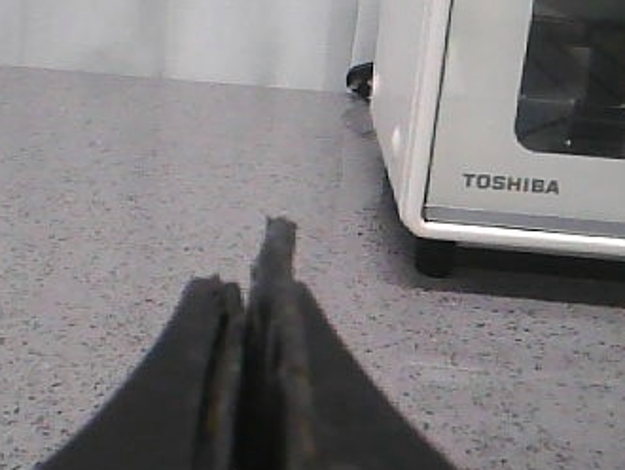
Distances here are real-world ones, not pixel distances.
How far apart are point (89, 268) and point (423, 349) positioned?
15.2 cm

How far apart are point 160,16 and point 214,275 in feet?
1.351

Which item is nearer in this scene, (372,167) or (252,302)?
(252,302)

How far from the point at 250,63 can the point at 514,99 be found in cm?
42.3

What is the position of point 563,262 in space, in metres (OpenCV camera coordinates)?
(0.118, 0.012, 0.450)

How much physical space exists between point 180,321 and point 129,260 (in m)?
0.328

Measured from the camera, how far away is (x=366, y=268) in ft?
1.465

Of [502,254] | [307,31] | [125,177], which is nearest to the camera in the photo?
[502,254]

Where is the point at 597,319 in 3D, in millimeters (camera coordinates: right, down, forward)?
(123, 36, 420)

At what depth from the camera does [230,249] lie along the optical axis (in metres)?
0.453

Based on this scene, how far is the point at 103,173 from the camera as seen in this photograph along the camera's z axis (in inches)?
21.34

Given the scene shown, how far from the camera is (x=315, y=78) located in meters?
0.794

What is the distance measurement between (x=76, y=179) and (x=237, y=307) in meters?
0.429

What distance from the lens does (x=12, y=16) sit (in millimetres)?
756

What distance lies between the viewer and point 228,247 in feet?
1.495

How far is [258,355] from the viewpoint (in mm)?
112

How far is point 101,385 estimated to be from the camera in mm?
330

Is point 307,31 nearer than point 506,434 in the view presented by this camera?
No

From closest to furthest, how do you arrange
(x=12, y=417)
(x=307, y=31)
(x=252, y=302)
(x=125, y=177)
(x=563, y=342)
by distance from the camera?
(x=252, y=302), (x=12, y=417), (x=563, y=342), (x=125, y=177), (x=307, y=31)

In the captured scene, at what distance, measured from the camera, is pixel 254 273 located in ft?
0.435

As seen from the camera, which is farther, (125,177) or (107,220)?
(125,177)

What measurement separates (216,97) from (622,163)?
40.3 cm

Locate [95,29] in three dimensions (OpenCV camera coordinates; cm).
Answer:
(-18.4, -17.3, 76.5)
